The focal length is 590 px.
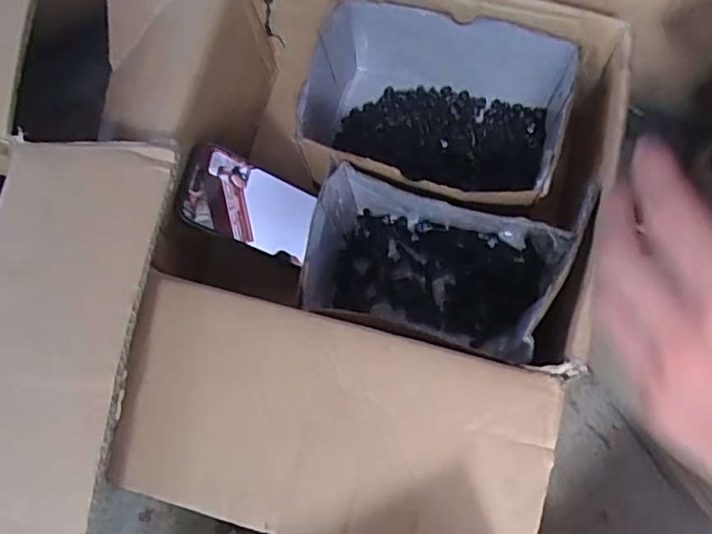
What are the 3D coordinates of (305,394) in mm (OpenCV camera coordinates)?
(-32, 81, 377)

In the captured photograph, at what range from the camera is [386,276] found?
526 millimetres

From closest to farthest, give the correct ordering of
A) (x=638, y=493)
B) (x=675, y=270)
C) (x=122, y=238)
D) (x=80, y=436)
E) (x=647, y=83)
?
(x=675, y=270) < (x=80, y=436) < (x=122, y=238) < (x=638, y=493) < (x=647, y=83)

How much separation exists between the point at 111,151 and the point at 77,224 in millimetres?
59

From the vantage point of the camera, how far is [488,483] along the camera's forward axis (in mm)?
360

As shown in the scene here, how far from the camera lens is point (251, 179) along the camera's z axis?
0.49 meters

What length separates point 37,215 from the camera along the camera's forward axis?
0.42 m

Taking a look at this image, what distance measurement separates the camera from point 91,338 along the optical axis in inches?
14.63

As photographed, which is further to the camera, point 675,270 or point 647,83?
point 647,83

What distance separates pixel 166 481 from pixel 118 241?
0.16 meters

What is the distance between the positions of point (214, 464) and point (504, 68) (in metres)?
0.41

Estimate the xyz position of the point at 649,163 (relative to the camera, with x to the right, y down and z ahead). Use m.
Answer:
(0.127, -0.045, 0.257)

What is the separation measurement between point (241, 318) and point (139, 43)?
28.8cm

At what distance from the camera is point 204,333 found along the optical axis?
1.279ft

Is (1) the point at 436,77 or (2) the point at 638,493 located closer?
(2) the point at 638,493

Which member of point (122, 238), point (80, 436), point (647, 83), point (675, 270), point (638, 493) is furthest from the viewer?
point (647, 83)

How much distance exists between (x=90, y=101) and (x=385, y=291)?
0.38 metres

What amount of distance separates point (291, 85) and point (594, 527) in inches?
19.67

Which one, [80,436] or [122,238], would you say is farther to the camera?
[122,238]

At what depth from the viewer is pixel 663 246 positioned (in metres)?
0.24

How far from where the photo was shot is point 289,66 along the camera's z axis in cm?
61.1

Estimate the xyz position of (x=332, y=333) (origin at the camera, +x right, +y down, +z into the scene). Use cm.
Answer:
(-1.5, 4.4, 38.8)

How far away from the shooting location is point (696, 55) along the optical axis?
506 mm
